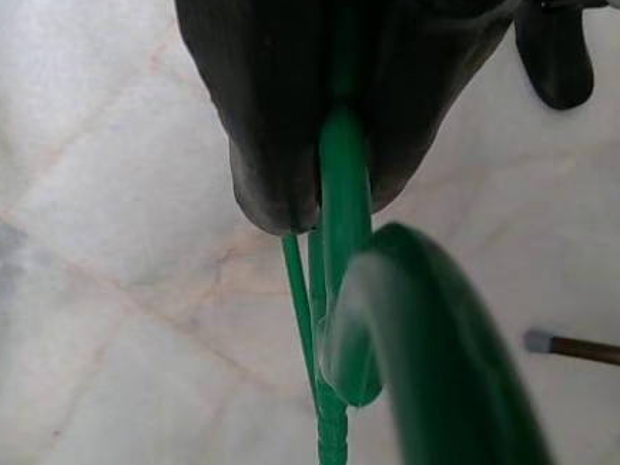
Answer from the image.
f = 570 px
<question>Find the depth of the surface at 409,151. (Unit: inches)</question>
<answer>~2.9 in</answer>
<question>Is it more than 2 in from the camera to the surface at 280,153?</question>
<answer>yep</answer>
<question>Depth to the surface at 59,365, please. (Unit: inches)</question>
<answer>~23.8 in</answer>
<question>Camera-to-surface at 46,387 range, in inches?</question>
<answer>~23.8 in</answer>
<question>Tell me the distance from the camera to the surface at 9,19. (Unit: inches)</question>
<answer>~23.2 in</answer>
